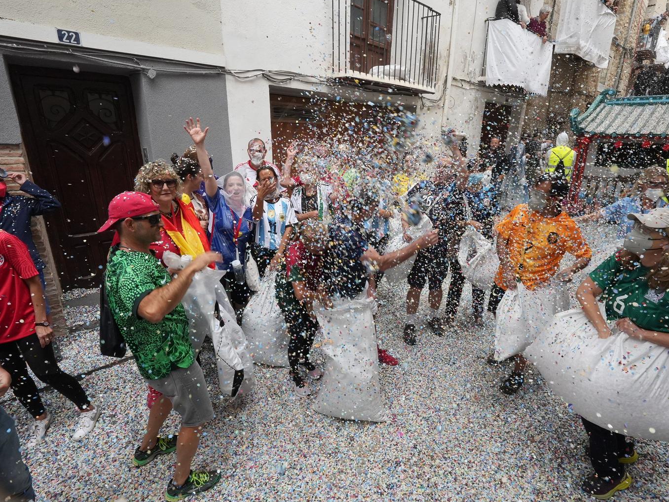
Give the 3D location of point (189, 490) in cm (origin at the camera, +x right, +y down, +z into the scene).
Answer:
(-84, 141, 209)

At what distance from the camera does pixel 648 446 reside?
228 cm

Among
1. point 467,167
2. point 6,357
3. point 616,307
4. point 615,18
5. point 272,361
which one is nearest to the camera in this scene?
point 616,307

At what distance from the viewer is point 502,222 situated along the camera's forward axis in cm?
299

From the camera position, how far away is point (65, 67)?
13.1ft

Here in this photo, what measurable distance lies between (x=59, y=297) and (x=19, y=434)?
156 centimetres

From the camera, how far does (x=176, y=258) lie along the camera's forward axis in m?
1.98

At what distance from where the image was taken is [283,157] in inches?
249

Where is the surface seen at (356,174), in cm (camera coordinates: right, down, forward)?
(26, -81, 371)

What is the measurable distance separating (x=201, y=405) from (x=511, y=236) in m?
2.61

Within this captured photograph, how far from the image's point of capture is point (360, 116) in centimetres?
689

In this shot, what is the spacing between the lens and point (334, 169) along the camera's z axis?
4.06 metres

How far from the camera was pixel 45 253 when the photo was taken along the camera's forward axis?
3697mm

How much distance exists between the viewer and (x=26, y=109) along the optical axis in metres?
3.94

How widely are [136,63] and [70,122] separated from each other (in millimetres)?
1028

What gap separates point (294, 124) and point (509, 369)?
5179mm

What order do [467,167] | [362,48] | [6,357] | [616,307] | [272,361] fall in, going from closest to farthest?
1. [616,307]
2. [6,357]
3. [272,361]
4. [467,167]
5. [362,48]

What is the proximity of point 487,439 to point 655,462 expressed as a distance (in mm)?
1048

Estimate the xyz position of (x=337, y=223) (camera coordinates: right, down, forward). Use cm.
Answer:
(4, -20, 261)

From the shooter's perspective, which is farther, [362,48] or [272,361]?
[362,48]

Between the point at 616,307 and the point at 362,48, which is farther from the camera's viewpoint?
the point at 362,48

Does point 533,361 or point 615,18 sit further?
point 615,18

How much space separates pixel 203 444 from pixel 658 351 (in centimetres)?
282
